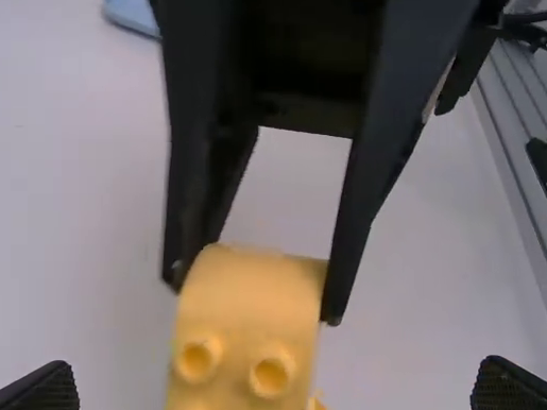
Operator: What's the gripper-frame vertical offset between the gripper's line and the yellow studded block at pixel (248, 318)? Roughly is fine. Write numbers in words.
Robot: Up nineteen millimetres.
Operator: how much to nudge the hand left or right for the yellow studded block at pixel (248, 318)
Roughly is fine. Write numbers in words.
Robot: Left six millimetres.
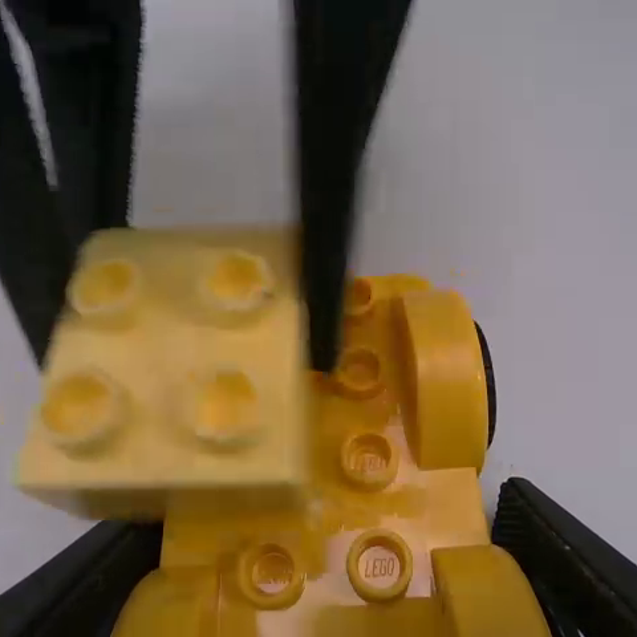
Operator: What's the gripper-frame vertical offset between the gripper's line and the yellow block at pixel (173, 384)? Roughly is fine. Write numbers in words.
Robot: Up thirty-eight millimetres.
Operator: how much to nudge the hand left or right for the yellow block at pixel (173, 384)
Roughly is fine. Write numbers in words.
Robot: Left twenty millimetres.
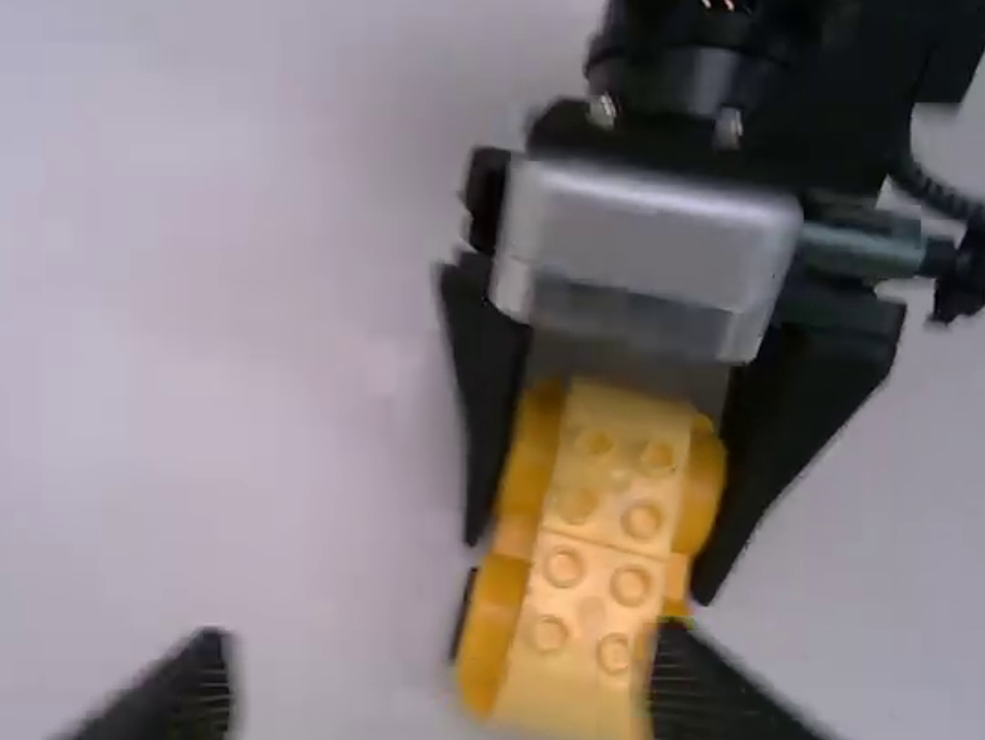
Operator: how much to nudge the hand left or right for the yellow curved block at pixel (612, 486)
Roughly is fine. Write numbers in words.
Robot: Right forty-three millimetres.
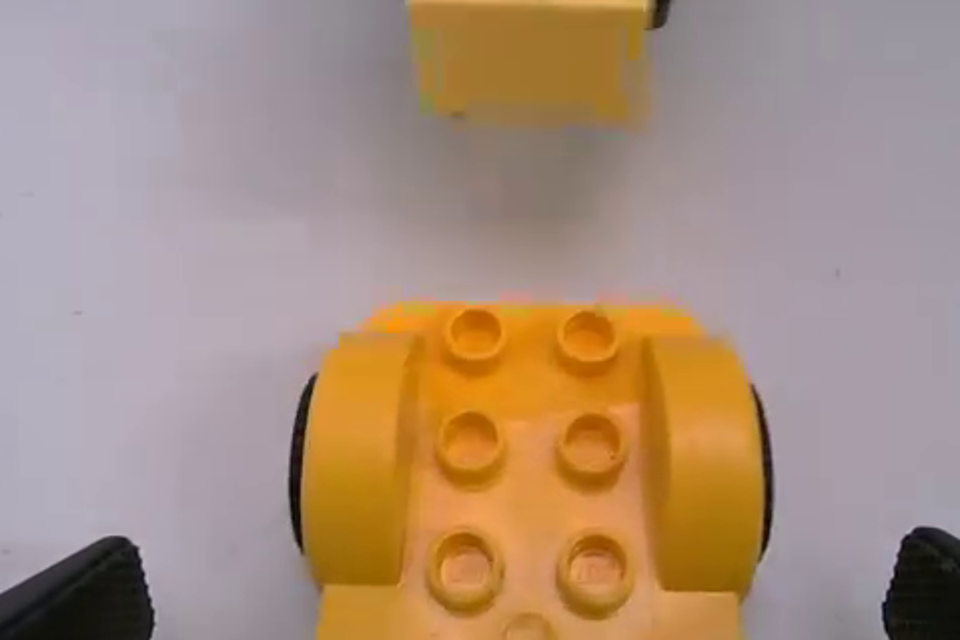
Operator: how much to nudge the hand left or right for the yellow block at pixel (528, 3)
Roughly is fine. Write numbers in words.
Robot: Right one millimetre.
